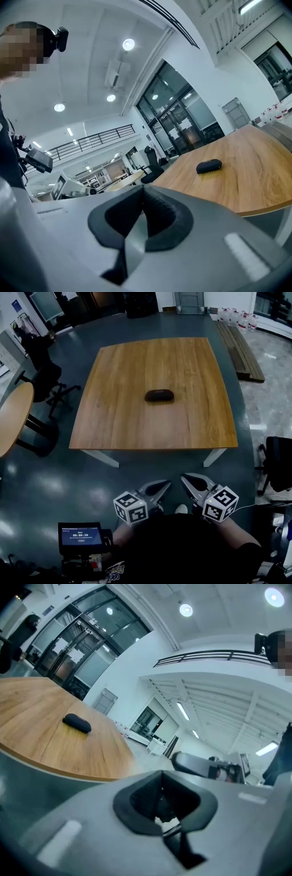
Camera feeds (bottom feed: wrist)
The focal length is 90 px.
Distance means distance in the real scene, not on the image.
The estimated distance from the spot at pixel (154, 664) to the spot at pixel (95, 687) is 2.50 m.
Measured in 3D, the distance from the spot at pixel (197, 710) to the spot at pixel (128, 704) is 2.69 m.
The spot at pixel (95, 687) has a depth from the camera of 2.68 m.
